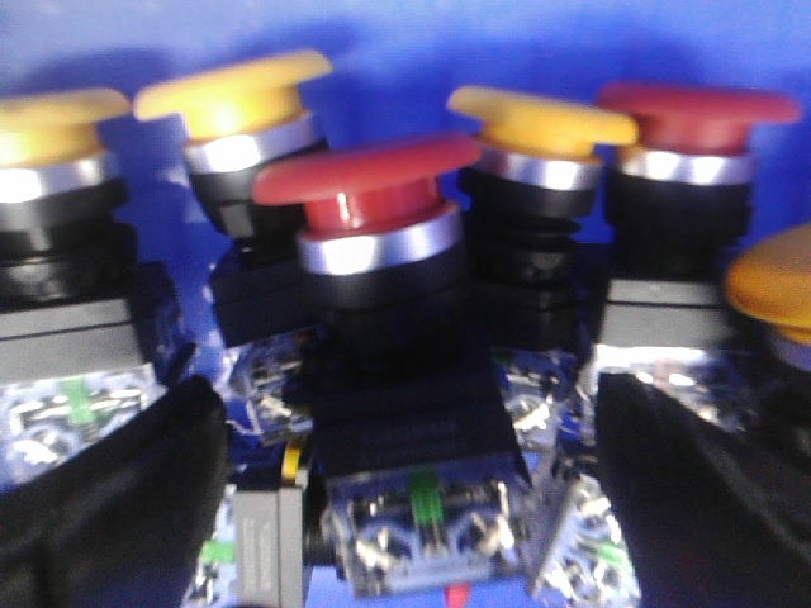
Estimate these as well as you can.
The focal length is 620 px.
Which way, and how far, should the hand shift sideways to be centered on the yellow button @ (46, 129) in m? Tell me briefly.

Just about 0.059 m to the left.

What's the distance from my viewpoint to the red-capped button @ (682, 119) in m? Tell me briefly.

0.111 m from the camera.

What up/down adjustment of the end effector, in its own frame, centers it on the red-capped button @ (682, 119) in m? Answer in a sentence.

The red-capped button @ (682, 119) is 0.059 m up.

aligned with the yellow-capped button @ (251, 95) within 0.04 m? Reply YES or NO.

NO

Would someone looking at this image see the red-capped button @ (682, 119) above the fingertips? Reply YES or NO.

YES.

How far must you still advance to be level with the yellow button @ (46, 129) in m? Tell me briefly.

Roughly 0.010 m ahead of the tips.

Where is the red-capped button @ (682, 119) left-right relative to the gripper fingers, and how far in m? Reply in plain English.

0.049 m to the right to line up with the red-capped button @ (682, 119).

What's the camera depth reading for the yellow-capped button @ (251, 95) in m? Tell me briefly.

Close to 0.103 m.

